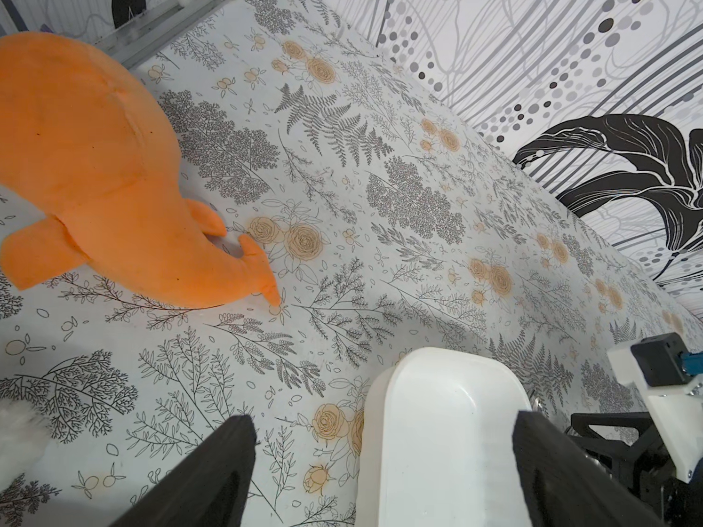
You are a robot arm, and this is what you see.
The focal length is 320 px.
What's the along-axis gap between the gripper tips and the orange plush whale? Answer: 0.132 m or so.
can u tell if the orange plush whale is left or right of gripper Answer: The orange plush whale? left.
